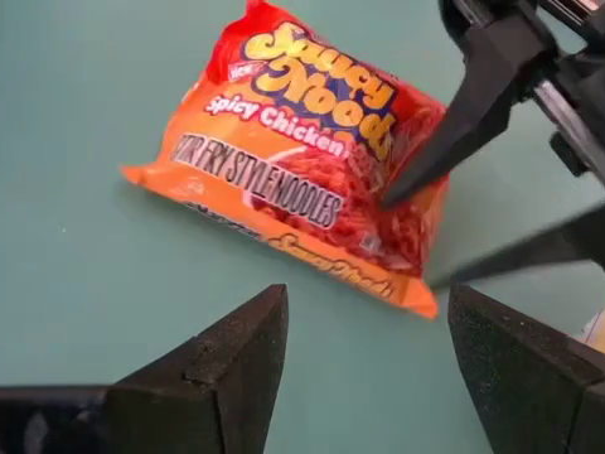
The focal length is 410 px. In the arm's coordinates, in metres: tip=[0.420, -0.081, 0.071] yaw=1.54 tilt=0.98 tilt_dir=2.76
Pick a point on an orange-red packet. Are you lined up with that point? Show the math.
Orange-red packet: pixel (398, 177)
Where the gripper would land, going straight down: (279, 359)
Error right in the picture: about 0.033 m
Error up in the picture: about 0.071 m
Picture right, in the arm's axes = (cos(yaw), sin(yaw)) = (cos(1.54), sin(1.54)) = (0.031, 1.000)
Picture up, in the arm's axes = (-sin(yaw), cos(yaw)) = (-1.000, 0.031)
Move = error right * picture right + error up * picture up = 0.033 * (0.031, 1.000) + 0.071 * (-1.000, 0.031) = (-0.070, 0.035) m
Goal = tip + move = (0.420, -0.081) + (-0.070, 0.035) = (0.350, -0.046) m
Length of the move = sqrt((-0.070)^2 + 0.035^2) = 0.078 m
Lined up (within 0.02 m)? 0.078 >= 0.02, so no
